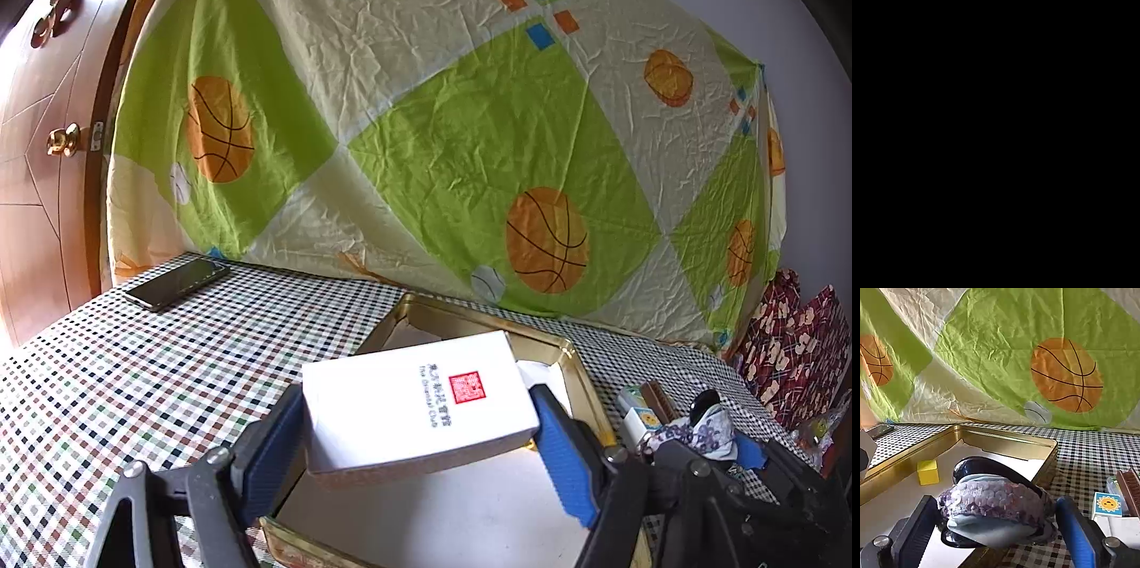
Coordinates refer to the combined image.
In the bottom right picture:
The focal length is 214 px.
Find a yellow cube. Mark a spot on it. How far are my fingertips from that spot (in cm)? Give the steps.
Where the fingertips would meet: pixel (997, 501), depth ≈ 12.9 cm
Yellow cube: pixel (928, 472), depth ≈ 28.8 cm
Ahead = object depth - fingertip depth = 28.8 - 12.9 = 15.9 cm
Right of the fingertips ≈ -9.6 cm
Down from the fingertips ≈ 0.5 cm
Straight-line distance = √(ahead² + right² + down²) = √(15.9² + (-9.6)² + 0.5²) = 18.6 cm
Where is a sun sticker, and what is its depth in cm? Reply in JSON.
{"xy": [1109, 505], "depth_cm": 19.4}
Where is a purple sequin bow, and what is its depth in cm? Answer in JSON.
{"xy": [993, 505], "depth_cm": 8.6}
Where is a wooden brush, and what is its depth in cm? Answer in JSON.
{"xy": [1136, 498], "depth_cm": 19.3}
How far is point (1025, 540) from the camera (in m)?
0.095
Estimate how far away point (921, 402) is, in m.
0.538
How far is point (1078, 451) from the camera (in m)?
0.375
